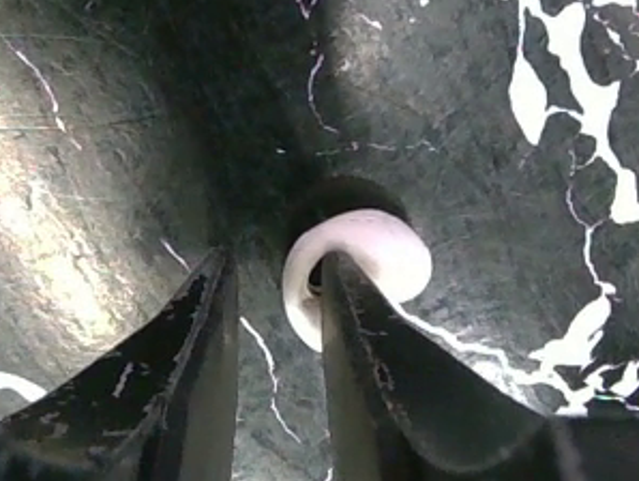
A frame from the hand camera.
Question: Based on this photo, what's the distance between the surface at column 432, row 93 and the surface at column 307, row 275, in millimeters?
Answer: Somewhere around 40mm.

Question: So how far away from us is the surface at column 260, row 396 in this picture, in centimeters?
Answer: Somewhere near 17.2cm.

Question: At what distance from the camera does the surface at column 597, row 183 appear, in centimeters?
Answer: The camera is 16.0cm from the surface at column 597, row 183.

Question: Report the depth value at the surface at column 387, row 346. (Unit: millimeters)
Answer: Somewhere near 102mm.

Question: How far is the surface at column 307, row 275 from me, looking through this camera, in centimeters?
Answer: Its depth is about 15.5cm.

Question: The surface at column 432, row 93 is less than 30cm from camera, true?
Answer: Yes

